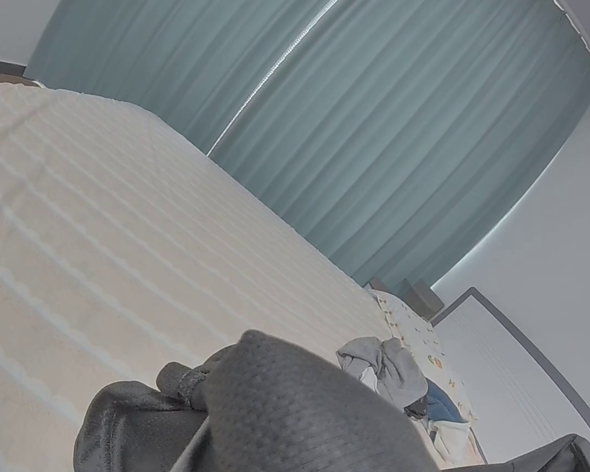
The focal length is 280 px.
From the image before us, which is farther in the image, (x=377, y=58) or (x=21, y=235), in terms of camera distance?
(x=377, y=58)

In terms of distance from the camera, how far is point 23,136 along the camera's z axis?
38.5cm

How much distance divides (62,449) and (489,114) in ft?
7.21

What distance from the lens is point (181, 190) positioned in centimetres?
76.0

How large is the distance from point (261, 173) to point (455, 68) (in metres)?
1.33

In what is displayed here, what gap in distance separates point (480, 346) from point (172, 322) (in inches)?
57.50

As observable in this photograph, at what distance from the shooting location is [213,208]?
837 millimetres

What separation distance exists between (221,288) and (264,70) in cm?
140.6

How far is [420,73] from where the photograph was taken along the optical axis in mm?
1491

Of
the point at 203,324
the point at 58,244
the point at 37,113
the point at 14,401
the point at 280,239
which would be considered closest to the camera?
the point at 14,401

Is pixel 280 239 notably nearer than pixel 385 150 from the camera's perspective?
Yes

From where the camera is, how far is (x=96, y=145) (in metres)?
0.58

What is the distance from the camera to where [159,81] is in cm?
146.7

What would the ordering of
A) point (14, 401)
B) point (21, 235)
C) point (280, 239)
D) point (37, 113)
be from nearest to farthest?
1. point (14, 401)
2. point (21, 235)
3. point (37, 113)
4. point (280, 239)

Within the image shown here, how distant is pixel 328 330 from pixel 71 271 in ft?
2.09

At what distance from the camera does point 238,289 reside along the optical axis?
0.57m

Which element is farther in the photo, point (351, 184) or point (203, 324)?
point (351, 184)

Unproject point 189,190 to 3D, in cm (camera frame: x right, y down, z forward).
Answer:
(-31.2, -14.1, 80.6)

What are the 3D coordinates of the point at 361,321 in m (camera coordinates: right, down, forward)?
(0.255, 0.317, 1.039)

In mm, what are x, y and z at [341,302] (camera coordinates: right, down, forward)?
(177, 245, 1043)

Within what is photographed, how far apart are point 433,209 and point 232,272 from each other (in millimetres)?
1541

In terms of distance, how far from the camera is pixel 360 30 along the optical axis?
1420 millimetres

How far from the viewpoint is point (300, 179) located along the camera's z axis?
5.497ft
